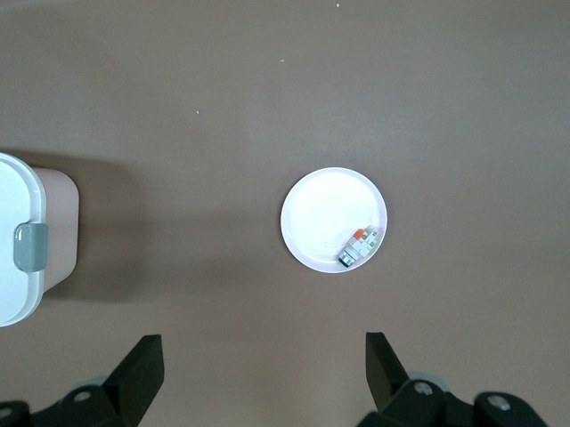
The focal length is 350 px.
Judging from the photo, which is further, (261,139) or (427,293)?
(427,293)

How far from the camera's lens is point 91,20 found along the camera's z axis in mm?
566

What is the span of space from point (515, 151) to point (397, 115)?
22.2 cm

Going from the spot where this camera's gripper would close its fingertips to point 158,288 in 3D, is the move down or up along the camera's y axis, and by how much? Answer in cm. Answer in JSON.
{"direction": "down", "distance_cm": 7.4}

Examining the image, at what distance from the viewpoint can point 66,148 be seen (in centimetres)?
58.9

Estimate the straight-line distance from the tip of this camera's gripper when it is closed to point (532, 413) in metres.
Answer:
0.105

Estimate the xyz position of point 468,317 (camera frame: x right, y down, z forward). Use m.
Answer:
(0.340, 0.191, 0.639)

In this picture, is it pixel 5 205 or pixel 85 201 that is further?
pixel 85 201

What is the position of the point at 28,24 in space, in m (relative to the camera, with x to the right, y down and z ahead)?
(-0.425, -0.314, 0.564)

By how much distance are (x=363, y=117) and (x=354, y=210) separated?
0.161m

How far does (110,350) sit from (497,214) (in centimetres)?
74.9

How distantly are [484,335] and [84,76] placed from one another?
2.798 feet

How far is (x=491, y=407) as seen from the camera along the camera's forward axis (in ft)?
0.305

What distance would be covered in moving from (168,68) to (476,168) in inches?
22.06

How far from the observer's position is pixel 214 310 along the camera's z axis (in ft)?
2.060

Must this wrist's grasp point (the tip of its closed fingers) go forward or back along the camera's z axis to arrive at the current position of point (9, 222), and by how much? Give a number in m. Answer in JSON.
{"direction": "forward", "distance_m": 0.285}

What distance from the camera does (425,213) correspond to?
61.5 centimetres

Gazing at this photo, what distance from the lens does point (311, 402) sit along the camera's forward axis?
65.3cm

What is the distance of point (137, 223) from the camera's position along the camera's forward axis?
60.7 cm

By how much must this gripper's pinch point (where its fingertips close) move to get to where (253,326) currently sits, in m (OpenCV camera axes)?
(-0.051, 0.147, 0.469)

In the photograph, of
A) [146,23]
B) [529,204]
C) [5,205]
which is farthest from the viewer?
[529,204]

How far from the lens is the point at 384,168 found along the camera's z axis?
0.604 meters

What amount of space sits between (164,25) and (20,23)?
0.766ft

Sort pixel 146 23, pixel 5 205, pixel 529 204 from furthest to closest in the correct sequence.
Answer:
1. pixel 529 204
2. pixel 146 23
3. pixel 5 205

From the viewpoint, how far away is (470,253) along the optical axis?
62.5cm

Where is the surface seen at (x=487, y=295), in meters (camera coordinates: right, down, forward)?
(0.373, 0.150, 0.635)
